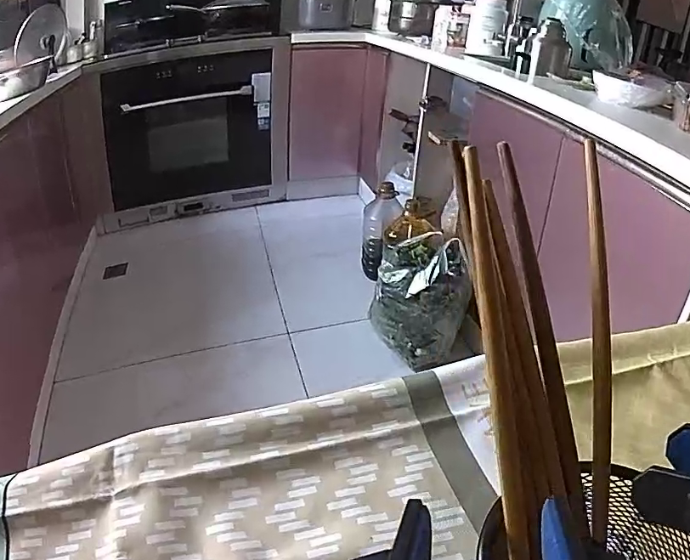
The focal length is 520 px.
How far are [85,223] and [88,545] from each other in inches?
87.47

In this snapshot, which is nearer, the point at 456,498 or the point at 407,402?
the point at 456,498

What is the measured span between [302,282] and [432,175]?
584mm

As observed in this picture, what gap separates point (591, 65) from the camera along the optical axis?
1453 mm

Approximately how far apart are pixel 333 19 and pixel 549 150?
157.2 cm

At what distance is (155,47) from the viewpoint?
1997 mm

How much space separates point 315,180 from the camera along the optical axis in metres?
2.480

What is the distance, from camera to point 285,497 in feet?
0.892

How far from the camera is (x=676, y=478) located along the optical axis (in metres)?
0.116

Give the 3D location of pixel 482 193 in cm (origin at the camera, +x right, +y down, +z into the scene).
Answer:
(4.3, -2.8, 16.3)

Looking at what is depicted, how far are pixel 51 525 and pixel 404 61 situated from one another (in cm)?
187.7

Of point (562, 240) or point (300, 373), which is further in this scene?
point (300, 373)

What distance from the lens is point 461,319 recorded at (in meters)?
1.440

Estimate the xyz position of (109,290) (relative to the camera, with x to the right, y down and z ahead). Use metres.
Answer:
(-0.921, 0.000, 1.887)

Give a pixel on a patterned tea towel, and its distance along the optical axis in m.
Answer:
(181, 538), 0.248 m

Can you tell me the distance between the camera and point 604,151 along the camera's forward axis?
0.834 m

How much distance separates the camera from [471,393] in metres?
0.328

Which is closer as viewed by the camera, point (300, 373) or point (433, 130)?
point (300, 373)
